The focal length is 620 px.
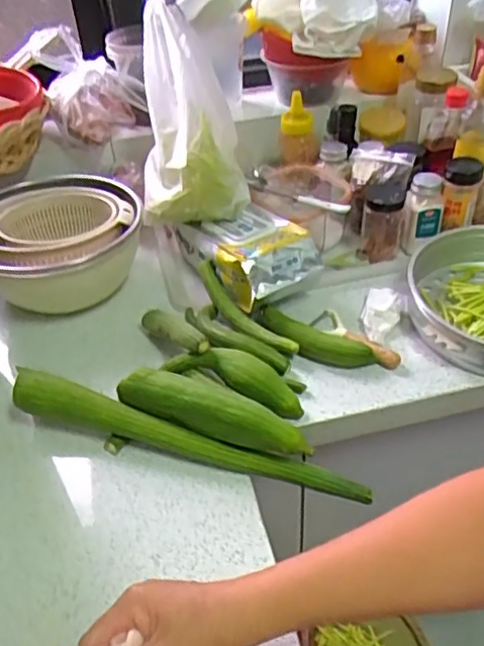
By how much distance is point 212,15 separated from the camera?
997mm

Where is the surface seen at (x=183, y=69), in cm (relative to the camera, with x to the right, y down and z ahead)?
(-7.9, -34.0, 85.7)

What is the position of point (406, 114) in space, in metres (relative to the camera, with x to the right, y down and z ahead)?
(0.267, -0.336, 1.021)

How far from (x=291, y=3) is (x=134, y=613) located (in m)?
0.985

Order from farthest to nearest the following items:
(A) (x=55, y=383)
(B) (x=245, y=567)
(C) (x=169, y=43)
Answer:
(C) (x=169, y=43) → (A) (x=55, y=383) → (B) (x=245, y=567)

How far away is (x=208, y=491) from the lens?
664mm

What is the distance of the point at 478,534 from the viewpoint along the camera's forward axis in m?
0.364

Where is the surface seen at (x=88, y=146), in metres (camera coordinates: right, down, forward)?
(-0.252, -0.288, 1.035)

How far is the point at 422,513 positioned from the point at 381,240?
26.11 inches

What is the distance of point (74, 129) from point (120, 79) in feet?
0.358

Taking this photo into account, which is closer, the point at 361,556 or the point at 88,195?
the point at 361,556

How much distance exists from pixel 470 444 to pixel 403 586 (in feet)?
1.935

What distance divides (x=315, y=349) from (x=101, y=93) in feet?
1.922

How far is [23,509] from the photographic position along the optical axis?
2.186 feet

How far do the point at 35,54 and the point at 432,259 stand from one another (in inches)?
26.35

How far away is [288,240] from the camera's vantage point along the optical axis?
832 mm

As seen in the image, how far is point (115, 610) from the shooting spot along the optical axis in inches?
15.05

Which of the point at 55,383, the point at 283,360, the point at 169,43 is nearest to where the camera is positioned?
the point at 55,383

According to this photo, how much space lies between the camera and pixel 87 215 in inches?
36.49

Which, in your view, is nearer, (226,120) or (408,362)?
(408,362)

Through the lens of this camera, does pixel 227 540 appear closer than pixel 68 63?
Yes

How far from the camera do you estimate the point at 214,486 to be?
0.670m

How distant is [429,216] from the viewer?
36.16 inches
